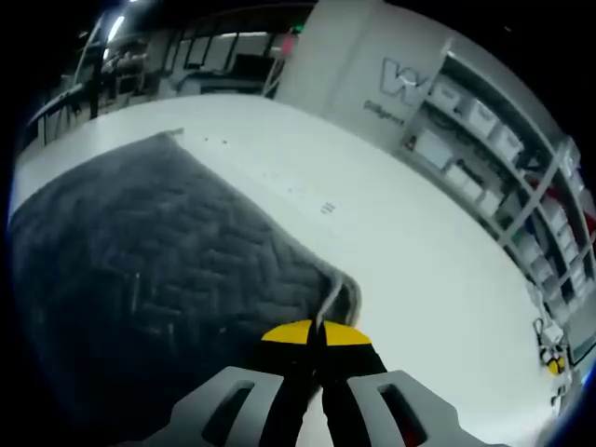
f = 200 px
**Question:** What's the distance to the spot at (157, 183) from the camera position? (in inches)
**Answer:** The depth is 5.7 inches.

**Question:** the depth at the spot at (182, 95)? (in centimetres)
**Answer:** Maybe 140.8 centimetres.

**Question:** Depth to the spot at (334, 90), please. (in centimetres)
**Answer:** About 200.3 centimetres.

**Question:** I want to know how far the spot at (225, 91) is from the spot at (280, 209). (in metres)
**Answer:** Just about 2.357 metres.

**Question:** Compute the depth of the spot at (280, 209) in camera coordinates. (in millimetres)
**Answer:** Roughly 209 millimetres from the viewpoint.

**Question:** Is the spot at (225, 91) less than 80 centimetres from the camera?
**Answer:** No

